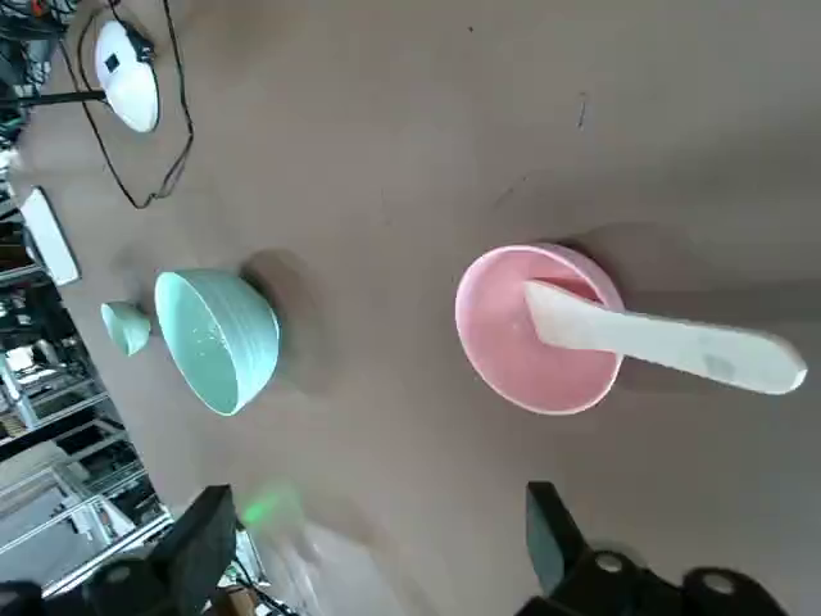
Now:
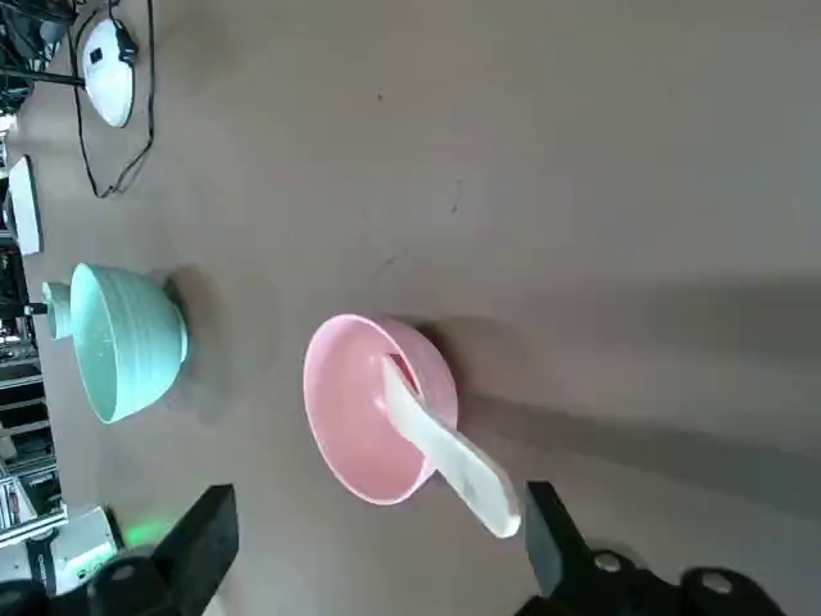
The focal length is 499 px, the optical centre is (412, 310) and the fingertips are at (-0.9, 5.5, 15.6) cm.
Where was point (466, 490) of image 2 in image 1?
[712, 368]
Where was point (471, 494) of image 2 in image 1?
[723, 369]
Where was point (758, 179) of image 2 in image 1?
out of view
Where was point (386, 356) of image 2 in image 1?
[531, 280]
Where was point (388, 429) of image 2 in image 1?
[546, 348]
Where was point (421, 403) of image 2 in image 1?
[608, 309]
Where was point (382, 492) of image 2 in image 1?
[569, 402]
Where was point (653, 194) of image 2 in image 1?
out of view
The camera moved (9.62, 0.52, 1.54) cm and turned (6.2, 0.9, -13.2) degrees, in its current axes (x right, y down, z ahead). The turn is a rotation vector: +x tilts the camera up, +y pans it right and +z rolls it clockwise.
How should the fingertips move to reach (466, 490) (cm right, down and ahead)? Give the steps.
In image 1: (712, 368)
Lens distortion: small
Without the rotation = (712, 368) rotated by (-6.2, -0.9, 13.2) degrees = (681, 490)
Disparity in x = 681 - 466 = 215 px
Pixels from centre = 681 - 412 = 269 px
Depth = (focal length * move right - pixels from centre * move ahead) / disparity = (499 * 9.62 - 269 * 1.54) / 215 = (4800.38 - 414.26) / 215 = 4386.12 / 215 = 20.4 cm
Right of the camera = (x - centre x) * depth / focal length = (466 - 412) * 20.4 / 499 = 2.2 cm
Down from the camera = (y - centre y) * depth / focal length = (490 - 310) * 20.4 / 499 = 7.4 cm
From the fingertips = (right, down, depth) - fingertips = (2.2, 7.4, 20.4) - (-0.9, 5.5, 15.6) = (3.1, 1.9, 4.8) cm
Between the fingers? no
